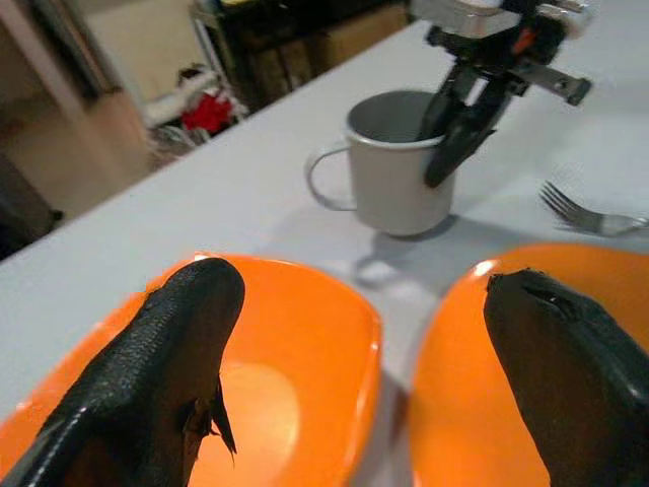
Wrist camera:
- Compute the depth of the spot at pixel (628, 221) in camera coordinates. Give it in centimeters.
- 29.6 cm.
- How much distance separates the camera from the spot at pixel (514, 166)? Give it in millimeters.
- 358 mm.
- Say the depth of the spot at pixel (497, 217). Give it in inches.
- 12.6 in.
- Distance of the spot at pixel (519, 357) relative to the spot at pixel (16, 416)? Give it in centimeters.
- 25.2 cm.
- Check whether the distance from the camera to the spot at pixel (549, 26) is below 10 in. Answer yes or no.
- Yes.
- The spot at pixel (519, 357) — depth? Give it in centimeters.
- 8.7 cm.
